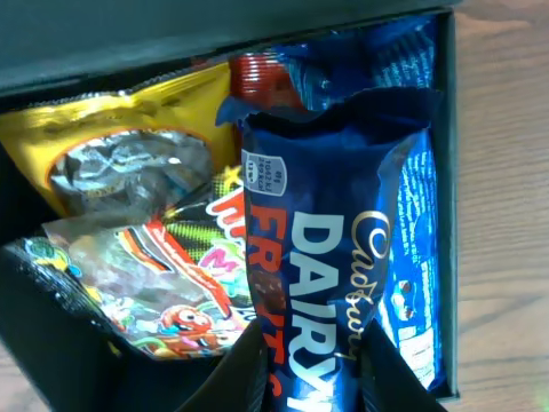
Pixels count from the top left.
(1) Give an estimate of the distance between the Dairy Milk bar seen at column 325, row 245 and the Haribo bag seen at column 126, row 172.
Solution: That's roughly 14 cm.
(2) Is point column 278, row 329 out past 3.7 cm from the camera?
Solution: yes
(3) how far between point column 278, row 329 and point column 345, row 152
Solution: Best guess: 4 cm.
(4) How far away from the viewer does the Haribo bag seen at column 126, row 172 sit?
Solution: 18 cm, roughly.
(5) How far off is point column 309, row 200 from point column 427, row 302?
Solution: The distance is about 11 cm.
(6) distance from camera to the Dairy Milk bar seen at column 325, row 245?
Solution: 7 cm or so.
(7) Of point column 499, row 383 and point column 309, row 200, is the latter farther from the camera?
Solution: no
